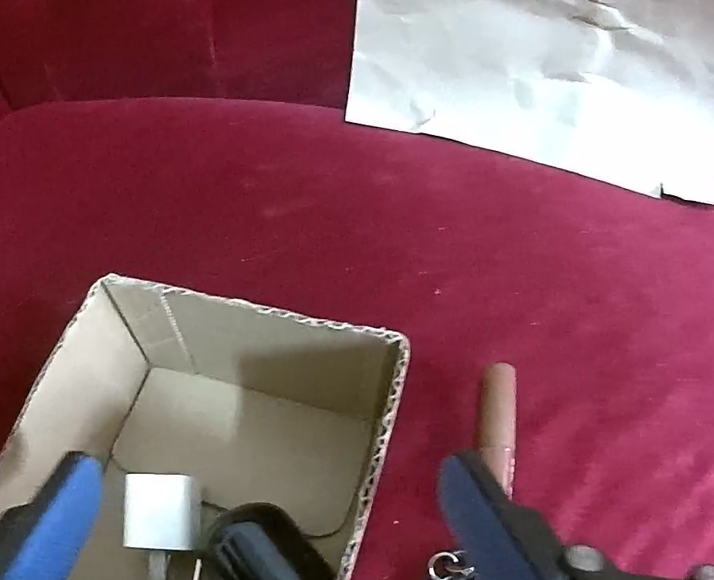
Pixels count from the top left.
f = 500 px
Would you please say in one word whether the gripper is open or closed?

Open

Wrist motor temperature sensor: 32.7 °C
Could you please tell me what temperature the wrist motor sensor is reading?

The wrist motor temperature sensor reads 32.7 °C.

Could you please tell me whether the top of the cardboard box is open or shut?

Open at the top

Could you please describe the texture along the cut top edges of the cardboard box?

Wavy and corrugated

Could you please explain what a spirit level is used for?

A spirit level is used to check whether a surface is perfectly horizontal or vertical.

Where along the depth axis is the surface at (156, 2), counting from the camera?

0.336 metres

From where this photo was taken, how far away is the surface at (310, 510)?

0.183 metres

